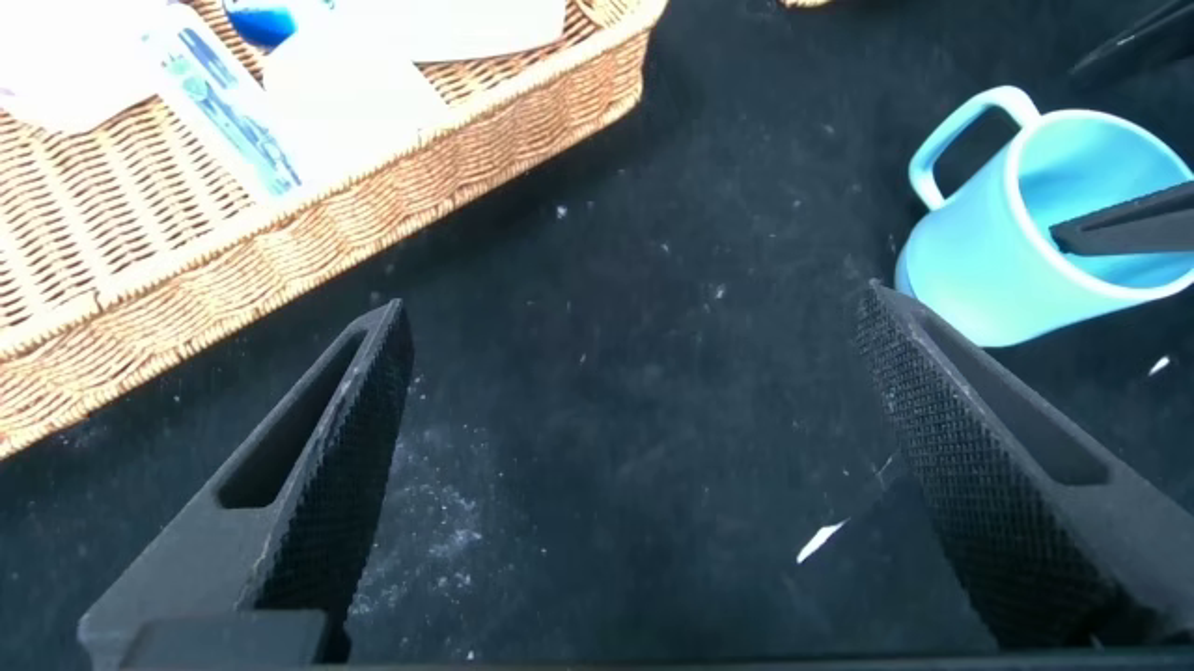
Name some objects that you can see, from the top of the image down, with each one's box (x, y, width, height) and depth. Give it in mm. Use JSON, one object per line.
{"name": "wicker basket", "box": [0, 0, 666, 457], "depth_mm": 282}
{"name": "blue and white packet", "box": [144, 4, 158, 195], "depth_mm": 273}
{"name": "white paper", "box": [265, 11, 183, 172], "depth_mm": 278}
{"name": "light blue mug", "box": [896, 86, 298, 261], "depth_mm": 247}

